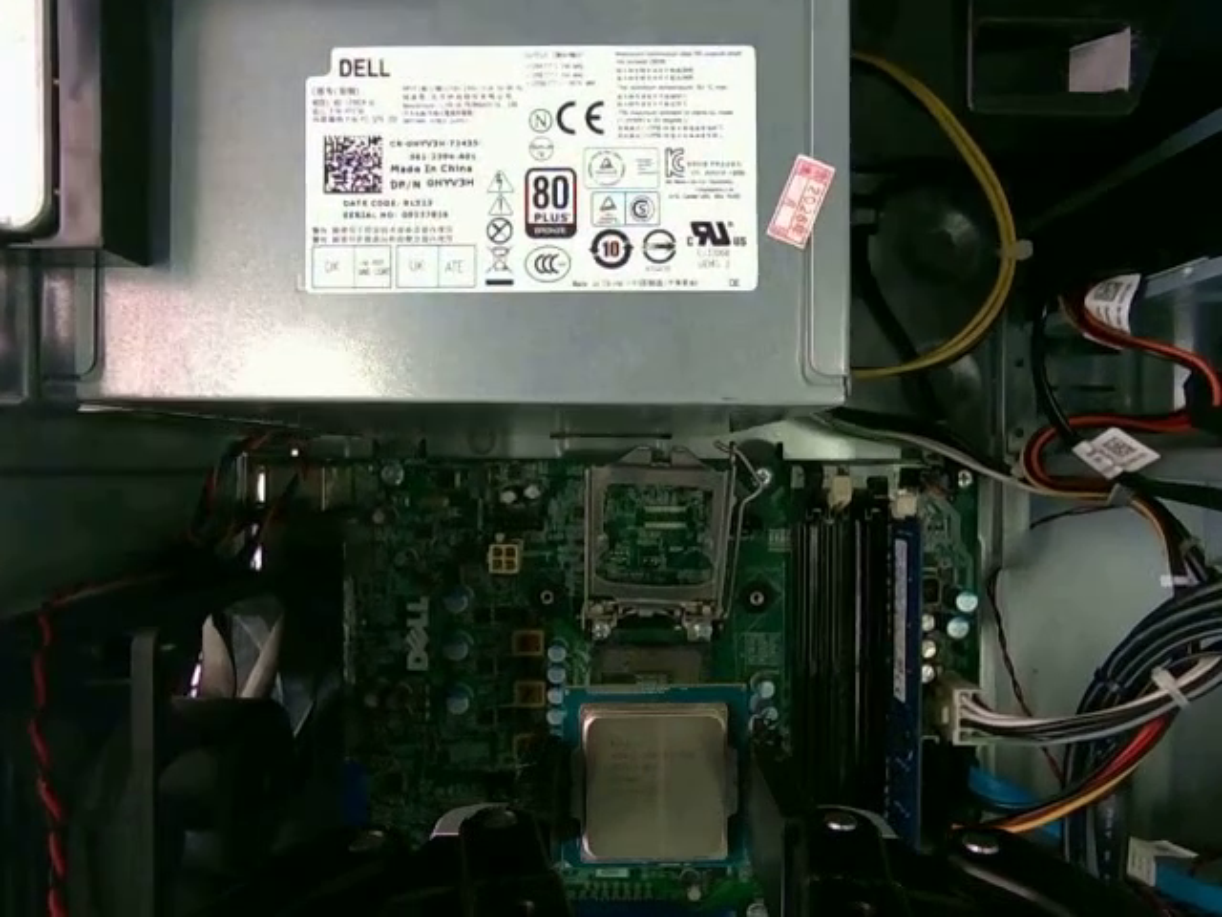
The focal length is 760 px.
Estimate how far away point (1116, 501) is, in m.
0.24
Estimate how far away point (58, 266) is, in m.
0.13
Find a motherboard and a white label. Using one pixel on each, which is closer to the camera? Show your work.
Motherboard: pixel (579, 635), depth ≈ 27.0 cm
White label: pixel (566, 167), depth ≈ 12.9 cm
Compare the depths: 12.9 < 27.0
Answer: white label
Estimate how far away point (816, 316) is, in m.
0.13
